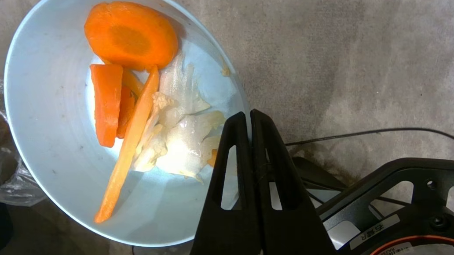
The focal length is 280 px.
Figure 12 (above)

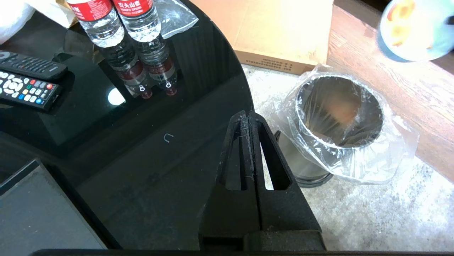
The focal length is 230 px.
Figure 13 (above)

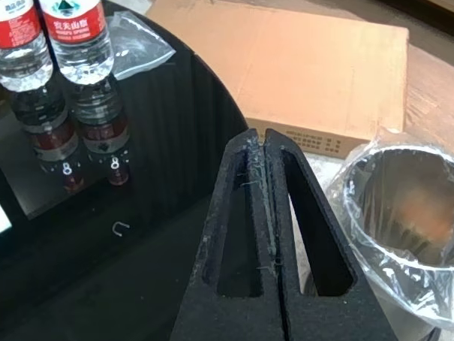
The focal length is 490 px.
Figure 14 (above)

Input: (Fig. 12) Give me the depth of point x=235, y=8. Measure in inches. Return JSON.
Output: {"estimate_in": 26.1}
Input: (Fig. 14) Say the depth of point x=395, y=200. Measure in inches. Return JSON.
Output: {"estimate_in": 29.8}
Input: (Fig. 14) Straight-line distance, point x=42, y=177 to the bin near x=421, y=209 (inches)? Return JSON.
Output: {"estimate_in": 21.6}
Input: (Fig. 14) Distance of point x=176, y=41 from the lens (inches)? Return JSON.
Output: {"estimate_in": 25.1}
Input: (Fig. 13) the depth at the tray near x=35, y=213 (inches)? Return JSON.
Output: {"estimate_in": 12.3}
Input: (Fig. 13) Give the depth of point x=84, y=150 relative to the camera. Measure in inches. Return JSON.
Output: {"estimate_in": 13.8}
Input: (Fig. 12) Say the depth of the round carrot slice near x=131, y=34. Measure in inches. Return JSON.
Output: {"estimate_in": 4.9}
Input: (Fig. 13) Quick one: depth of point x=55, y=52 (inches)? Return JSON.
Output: {"estimate_in": 17.5}
